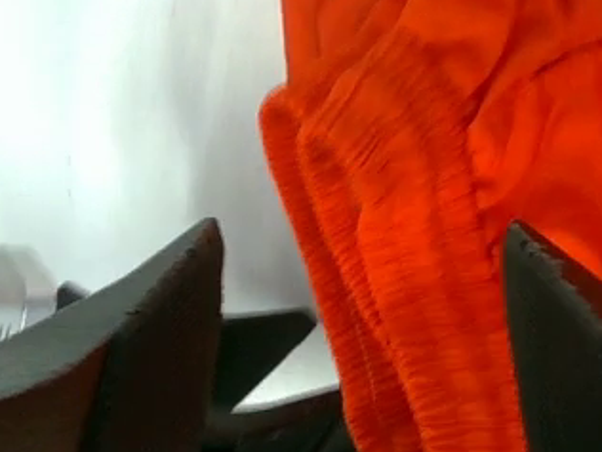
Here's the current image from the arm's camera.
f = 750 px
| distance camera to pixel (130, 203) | 0.431 m |
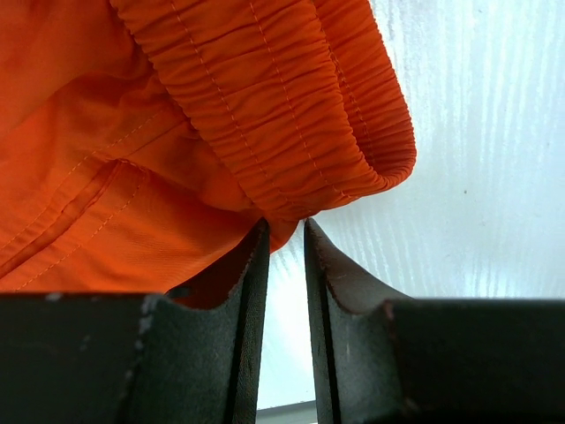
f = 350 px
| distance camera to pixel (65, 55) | 0.117 m |
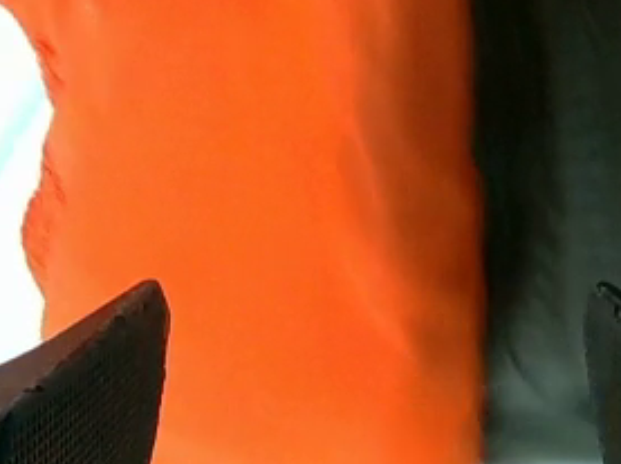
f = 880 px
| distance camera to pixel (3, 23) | 0.386 m |
